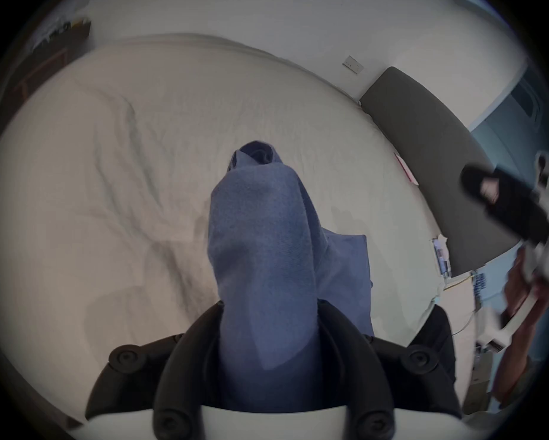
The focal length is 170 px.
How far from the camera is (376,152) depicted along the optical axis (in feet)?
1.82

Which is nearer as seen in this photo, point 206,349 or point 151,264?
point 206,349

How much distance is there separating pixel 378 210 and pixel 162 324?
1.386 ft

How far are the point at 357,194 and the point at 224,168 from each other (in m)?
0.27

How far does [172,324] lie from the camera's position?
0.11 meters

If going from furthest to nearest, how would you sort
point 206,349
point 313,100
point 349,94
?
1. point 349,94
2. point 313,100
3. point 206,349

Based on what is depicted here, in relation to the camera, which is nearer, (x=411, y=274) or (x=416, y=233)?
(x=411, y=274)

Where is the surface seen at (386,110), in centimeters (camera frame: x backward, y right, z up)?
(-89.5, 82.9, 81.5)

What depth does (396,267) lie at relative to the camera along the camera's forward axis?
0.28m

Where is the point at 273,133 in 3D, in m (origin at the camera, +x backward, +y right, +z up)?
(-0.283, -0.003, 0.159)

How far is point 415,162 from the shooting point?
75.9 centimetres

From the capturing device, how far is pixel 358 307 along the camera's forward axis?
0.624 ft

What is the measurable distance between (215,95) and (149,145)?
0.19 metres

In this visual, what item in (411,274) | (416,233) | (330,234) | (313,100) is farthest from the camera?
(313,100)

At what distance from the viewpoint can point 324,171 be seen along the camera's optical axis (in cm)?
29.6

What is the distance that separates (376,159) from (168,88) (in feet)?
2.12

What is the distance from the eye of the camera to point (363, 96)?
1.05 m

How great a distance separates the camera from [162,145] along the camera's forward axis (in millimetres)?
174

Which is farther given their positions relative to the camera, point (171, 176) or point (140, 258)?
point (171, 176)

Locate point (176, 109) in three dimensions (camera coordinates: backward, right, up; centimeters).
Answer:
(-21.0, -16.4, 18.5)

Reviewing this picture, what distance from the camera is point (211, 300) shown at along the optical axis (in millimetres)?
133

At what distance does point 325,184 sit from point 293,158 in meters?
0.07
